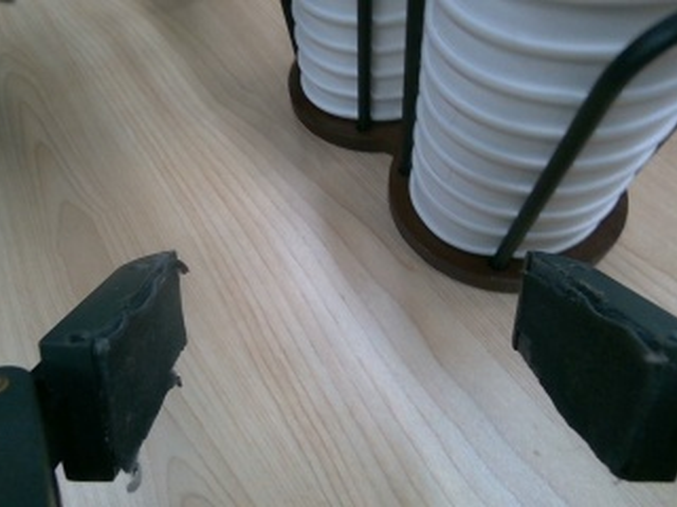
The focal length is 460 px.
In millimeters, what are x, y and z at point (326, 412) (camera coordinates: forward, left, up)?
(183, 5, -64)

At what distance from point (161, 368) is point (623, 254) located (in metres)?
0.21

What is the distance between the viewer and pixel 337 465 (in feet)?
0.57

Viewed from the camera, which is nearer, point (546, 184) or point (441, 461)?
point (546, 184)

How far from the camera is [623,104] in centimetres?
12.9

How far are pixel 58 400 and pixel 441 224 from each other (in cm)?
16.5

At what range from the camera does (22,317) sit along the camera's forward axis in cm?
21.3

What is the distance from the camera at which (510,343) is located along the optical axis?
0.19 metres

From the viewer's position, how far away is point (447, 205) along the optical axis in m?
0.19

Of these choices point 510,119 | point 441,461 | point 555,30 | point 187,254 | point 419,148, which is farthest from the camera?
point 187,254

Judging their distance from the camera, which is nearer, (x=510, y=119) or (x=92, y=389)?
(x=92, y=389)

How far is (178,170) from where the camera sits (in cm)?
25.6

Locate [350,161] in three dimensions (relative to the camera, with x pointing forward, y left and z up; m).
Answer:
(0.251, -0.006, 0.050)

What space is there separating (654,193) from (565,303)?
7.49 inches

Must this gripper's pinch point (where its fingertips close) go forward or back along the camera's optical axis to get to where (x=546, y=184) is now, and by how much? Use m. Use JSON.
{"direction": "forward", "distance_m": 0.033}

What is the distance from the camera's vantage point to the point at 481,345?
0.19m

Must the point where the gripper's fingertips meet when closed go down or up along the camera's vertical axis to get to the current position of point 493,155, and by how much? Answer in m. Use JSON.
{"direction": "up", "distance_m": 0.039}

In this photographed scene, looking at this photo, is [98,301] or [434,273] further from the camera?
[434,273]

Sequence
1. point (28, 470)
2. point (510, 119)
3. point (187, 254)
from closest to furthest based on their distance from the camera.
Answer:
point (28, 470) → point (510, 119) → point (187, 254)

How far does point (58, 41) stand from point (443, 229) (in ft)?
1.06

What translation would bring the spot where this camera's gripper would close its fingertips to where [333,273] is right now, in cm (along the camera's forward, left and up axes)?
(10.3, 0.5, -0.3)

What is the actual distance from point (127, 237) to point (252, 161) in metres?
0.08

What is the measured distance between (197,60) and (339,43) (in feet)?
0.46

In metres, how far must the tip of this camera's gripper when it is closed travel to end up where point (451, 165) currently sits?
0.08

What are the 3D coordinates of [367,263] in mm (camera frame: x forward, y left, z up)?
(218, -13, -4)

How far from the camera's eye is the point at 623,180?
0.17 m

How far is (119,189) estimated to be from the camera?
0.25m
